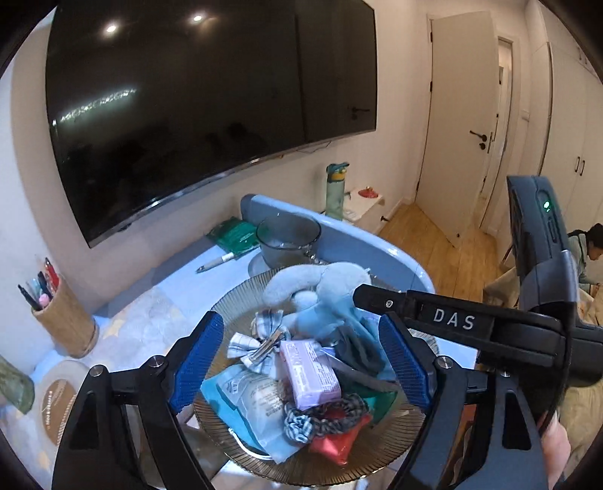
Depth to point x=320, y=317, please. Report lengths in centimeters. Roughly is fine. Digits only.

24

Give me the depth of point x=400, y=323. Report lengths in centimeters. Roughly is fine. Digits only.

10

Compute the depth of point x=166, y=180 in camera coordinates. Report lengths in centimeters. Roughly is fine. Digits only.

29

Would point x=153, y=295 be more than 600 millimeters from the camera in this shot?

No.

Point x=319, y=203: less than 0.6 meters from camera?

No.

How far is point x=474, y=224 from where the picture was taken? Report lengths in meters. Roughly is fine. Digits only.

2.13

